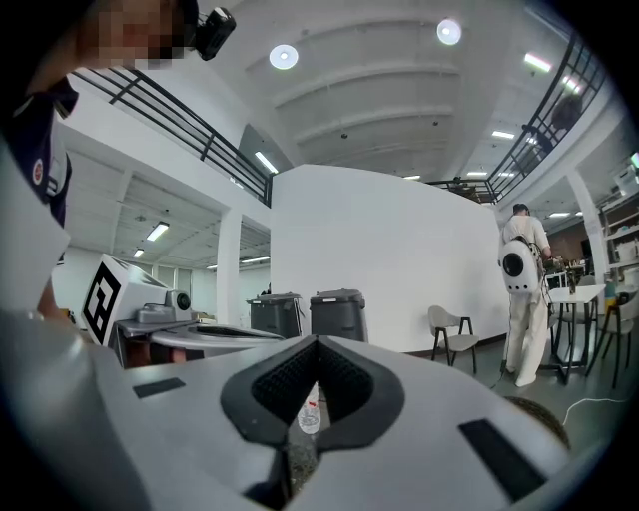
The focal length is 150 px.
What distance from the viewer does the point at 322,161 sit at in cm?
498.4

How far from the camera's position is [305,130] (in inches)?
147.44

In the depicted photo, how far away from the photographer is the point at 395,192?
201.5cm

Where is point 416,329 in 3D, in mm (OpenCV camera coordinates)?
(1289, 921, 1706)

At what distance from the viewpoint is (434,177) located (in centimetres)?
515.8

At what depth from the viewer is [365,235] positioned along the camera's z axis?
6.856ft

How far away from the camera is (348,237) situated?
2.163m

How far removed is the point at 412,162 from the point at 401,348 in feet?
21.359

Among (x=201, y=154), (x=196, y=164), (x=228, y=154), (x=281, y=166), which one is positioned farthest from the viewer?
(x=281, y=166)

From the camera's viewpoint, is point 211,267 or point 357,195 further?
point 211,267

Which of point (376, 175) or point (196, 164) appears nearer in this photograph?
point (196, 164)

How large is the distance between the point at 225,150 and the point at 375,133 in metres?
4.489

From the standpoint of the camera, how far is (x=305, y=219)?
2437 millimetres

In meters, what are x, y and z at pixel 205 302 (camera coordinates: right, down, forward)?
(-4.449, 1.633, 4.914)

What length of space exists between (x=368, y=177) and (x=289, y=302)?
221.1cm

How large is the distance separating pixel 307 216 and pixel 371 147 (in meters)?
4.242

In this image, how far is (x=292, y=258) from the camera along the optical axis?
7.923ft
